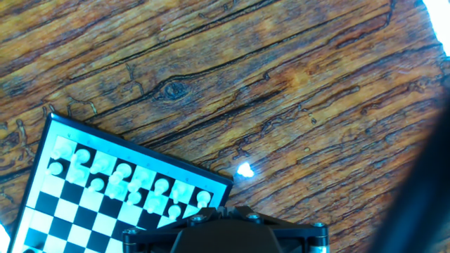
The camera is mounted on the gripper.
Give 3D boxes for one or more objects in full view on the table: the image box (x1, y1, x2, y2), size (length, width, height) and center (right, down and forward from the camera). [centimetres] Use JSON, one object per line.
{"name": "small white object", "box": [71, 149, 90, 164], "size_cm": [1.5, 1.1, 4.0], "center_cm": [-15.2, 3.1, 34.5]}
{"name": "small white object", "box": [68, 167, 85, 183], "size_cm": [1.9, 1.1, 2.8], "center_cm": [-16.4, 5.2, 35.4]}
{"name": "small white object", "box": [154, 179, 169, 196], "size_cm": [1.3, 1.3, 3.0], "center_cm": [-6.9, 6.4, 35.4]}
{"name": "small white object", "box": [88, 178, 105, 192], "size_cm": [1.3, 1.2, 3.3], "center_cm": [-13.9, 6.3, 35.3]}
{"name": "small white object", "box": [196, 190, 211, 208], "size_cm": [1.4, 1.3, 3.0], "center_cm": [-2.3, 7.8, 35.5]}
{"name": "small white object", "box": [146, 197, 160, 214], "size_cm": [1.2, 1.1, 3.3], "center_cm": [-8.0, 8.5, 35.6]}

